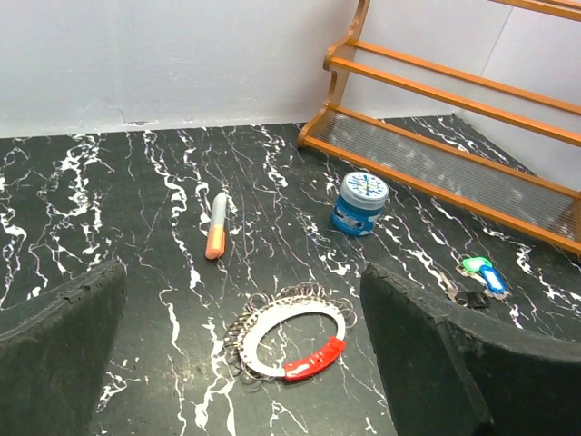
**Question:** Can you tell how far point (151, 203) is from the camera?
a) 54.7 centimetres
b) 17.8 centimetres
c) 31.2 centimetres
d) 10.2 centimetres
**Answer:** a

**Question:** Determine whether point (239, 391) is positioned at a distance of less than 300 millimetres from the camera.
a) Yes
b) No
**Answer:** b

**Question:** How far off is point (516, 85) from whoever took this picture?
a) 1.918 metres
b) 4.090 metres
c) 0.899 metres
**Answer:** c

